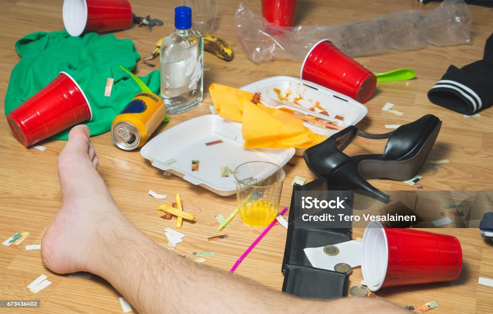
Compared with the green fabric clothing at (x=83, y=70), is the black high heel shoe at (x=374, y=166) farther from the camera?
No.
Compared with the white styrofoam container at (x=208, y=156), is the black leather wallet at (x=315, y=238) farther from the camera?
No.
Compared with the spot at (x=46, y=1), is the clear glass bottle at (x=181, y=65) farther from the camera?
No.
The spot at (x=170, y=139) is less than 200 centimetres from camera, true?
Yes.
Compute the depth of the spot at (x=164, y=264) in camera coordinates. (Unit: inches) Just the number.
34
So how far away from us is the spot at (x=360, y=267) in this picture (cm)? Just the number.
93
